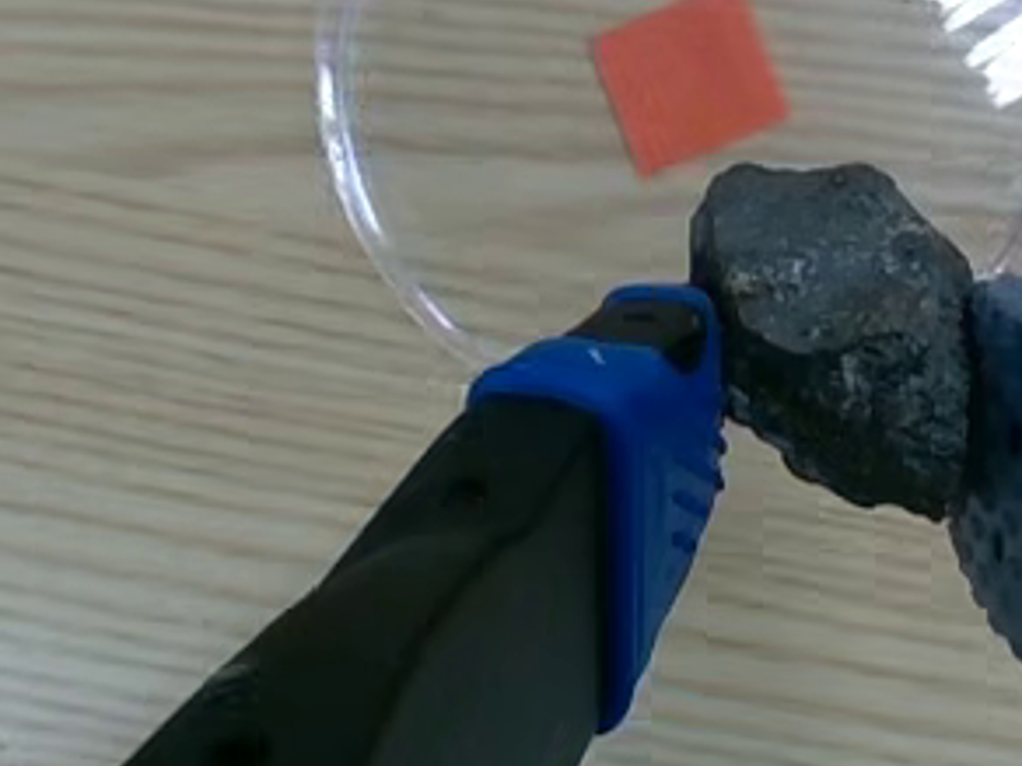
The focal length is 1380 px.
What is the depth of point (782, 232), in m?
0.145
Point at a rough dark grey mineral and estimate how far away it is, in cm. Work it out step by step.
Position in the image: (834, 292)
Opposite edges: (825, 485), (833, 170)
Apparent size = √((833 − 825)² + (485 − 170)²) = 315 px
Actual size ≈ 3.4 cm
Depth = focal length × actual size / apparent size = 1380 × 3.4 / 315 = 14.9 cm
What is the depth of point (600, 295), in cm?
17.9
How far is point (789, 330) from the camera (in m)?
0.140
